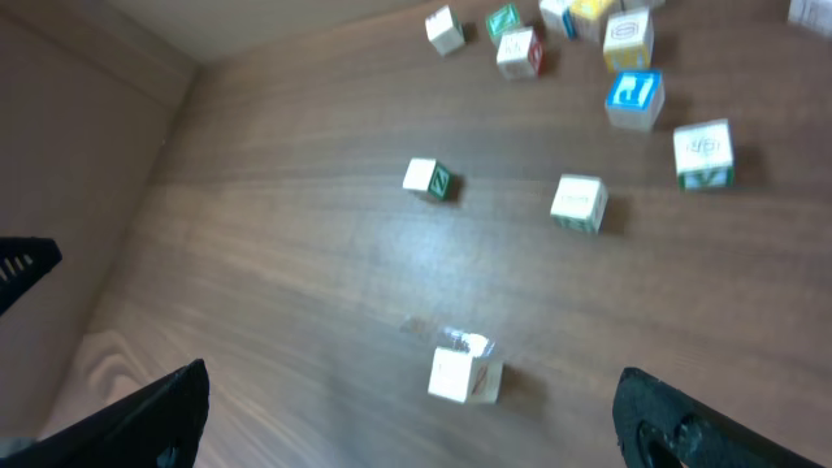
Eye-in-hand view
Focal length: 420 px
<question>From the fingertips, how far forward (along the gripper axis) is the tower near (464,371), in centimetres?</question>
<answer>14.5</answer>
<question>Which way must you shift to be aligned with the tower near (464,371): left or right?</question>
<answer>right</answer>
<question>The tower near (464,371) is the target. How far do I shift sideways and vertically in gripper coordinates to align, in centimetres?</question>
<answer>right 3.4, down 12.8</answer>
